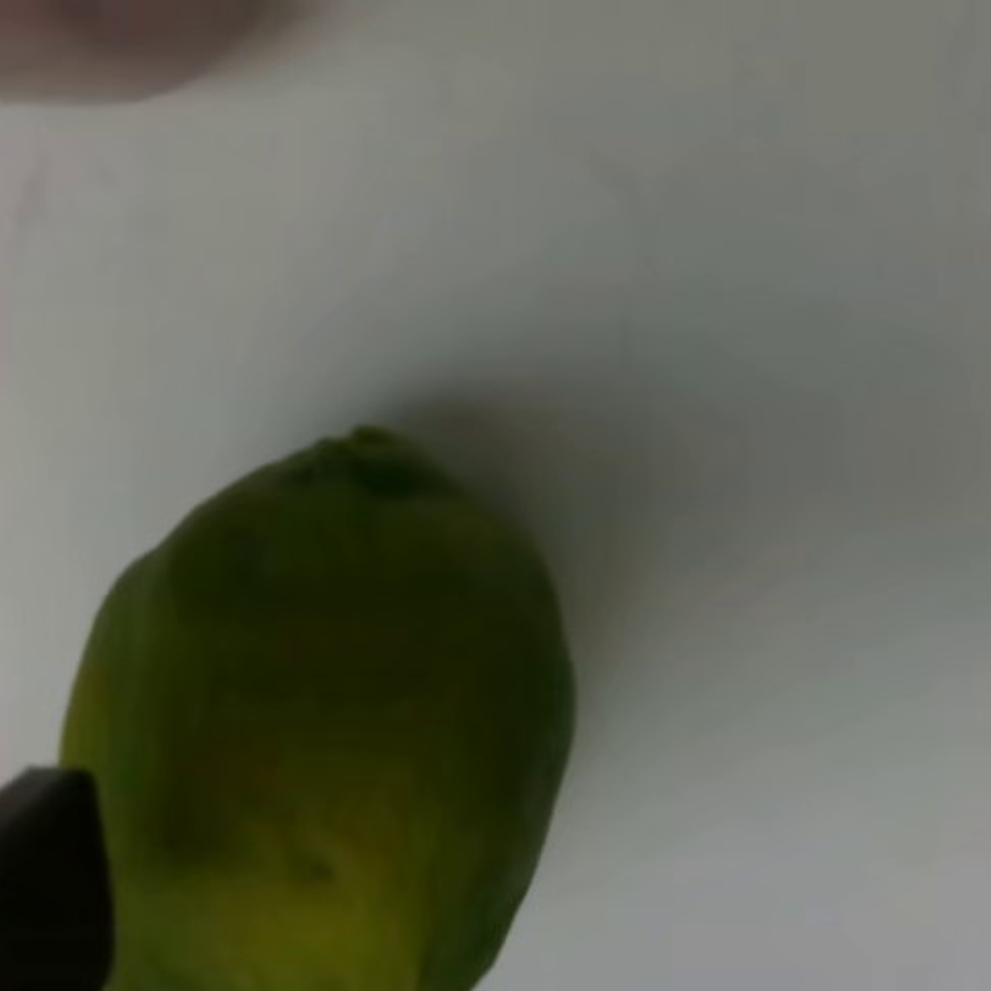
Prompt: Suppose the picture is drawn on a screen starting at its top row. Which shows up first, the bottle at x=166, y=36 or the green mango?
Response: The bottle

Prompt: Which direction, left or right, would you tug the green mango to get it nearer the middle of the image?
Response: Right

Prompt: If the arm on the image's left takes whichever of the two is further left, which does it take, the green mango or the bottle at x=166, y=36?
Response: The bottle

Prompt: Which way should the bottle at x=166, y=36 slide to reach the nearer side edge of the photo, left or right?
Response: Left

